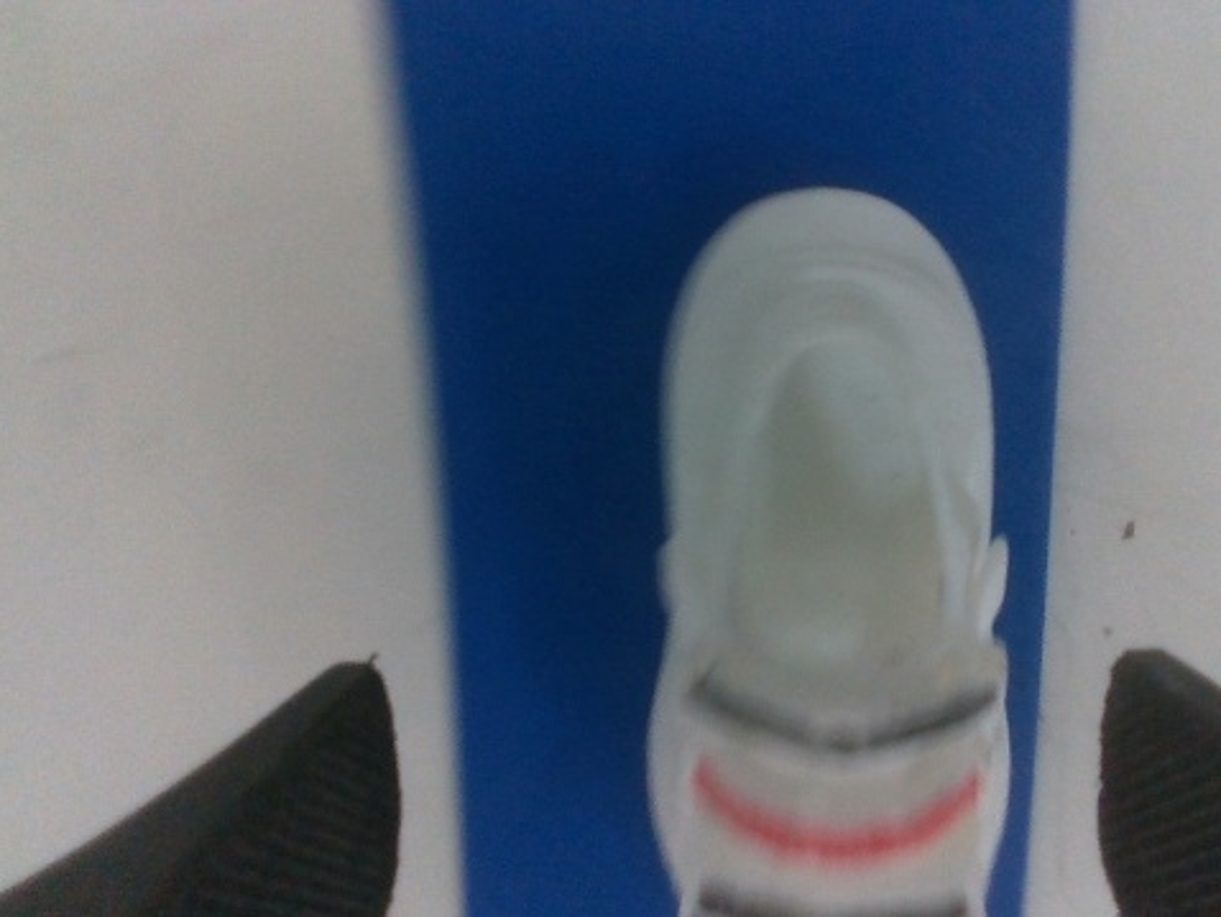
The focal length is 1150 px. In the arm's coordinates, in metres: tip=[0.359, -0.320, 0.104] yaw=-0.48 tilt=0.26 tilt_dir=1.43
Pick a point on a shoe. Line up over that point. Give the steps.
Shoe: pixel (836, 484)
Where the gripper would land: (774, 613)
Error right in the image: about 0.010 m
Error up in the image: about 0.018 m
Image right, in the arm's axes = (cos(yaw), sin(yaw)) = (cos(-0.48), sin(-0.48)) = (0.887, -0.462)
Image up, in the arm's axes = (-sin(yaw), cos(yaw)) = (0.462, 0.887)
Move = error right * image right + error up * image up = 0.010 * (0.887, -0.462) + 0.018 * (0.462, 0.887) = (0.017, 0.011) m
New position = tip + move = (0.359, -0.320) + (0.017, 0.011) = (0.376, -0.309) m
Length of the move = sqrt(0.017^2 + 0.011^2) = 0.02025 m
Already lined up (within 0.02 m)? 0.02025 >= 0.02, so no
